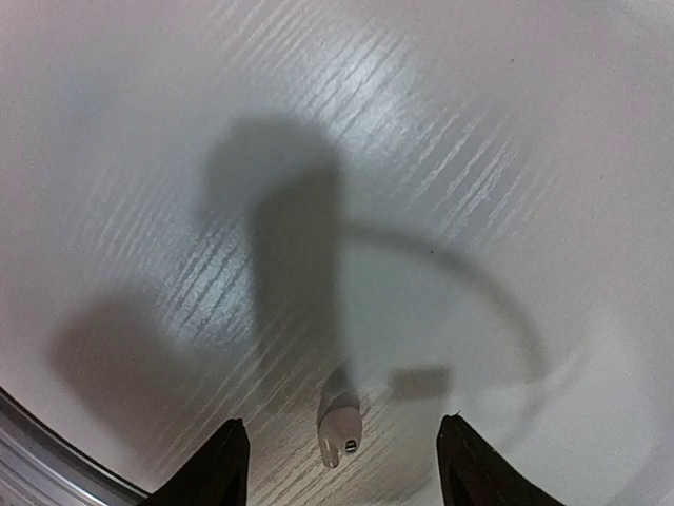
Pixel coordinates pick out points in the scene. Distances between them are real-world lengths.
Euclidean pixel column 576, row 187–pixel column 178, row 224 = 127 millimeters
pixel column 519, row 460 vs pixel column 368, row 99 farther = Pixel column 519, row 460
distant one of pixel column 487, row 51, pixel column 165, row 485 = Pixel column 487, row 51
